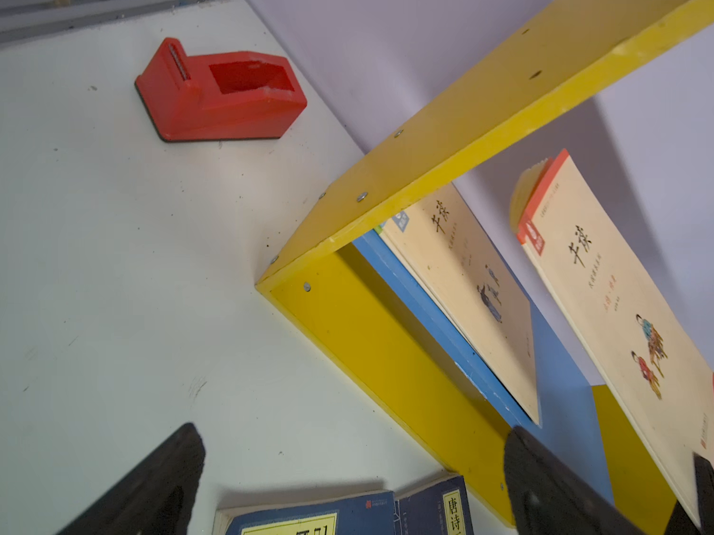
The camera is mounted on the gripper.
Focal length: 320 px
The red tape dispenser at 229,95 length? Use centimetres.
16 centimetres
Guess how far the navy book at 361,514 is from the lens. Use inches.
12 inches
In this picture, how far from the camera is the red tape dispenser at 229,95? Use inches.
12 inches
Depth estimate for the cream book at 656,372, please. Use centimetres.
25 centimetres
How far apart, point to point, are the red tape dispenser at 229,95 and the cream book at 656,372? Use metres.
0.43 metres
